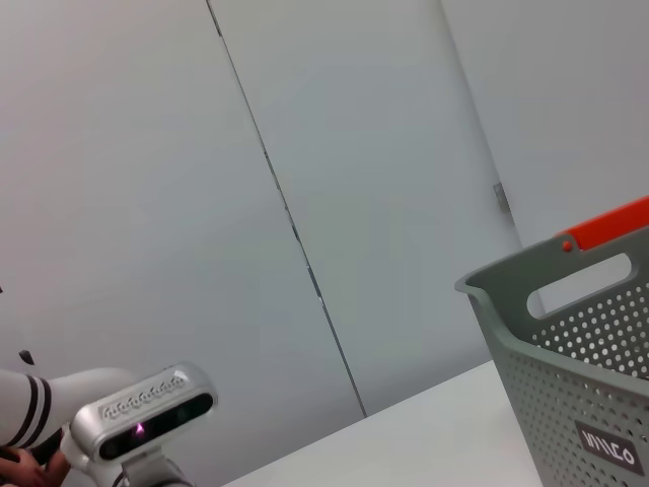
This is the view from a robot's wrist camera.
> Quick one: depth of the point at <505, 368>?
Estimated at 47.1 centimeters.
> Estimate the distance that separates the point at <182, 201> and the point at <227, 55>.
Straight line: 21.0 centimeters.
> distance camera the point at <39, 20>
It's roughly 82.4 centimeters from the lens.
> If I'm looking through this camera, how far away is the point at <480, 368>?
Approximately 84.4 centimeters.
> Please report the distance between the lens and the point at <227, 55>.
Its depth is about 84.4 centimeters.
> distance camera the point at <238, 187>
I'd estimate 85.8 centimeters.
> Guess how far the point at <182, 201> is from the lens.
It's 85.5 centimeters away.
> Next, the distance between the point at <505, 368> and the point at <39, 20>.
That's roughly 74.3 centimeters.
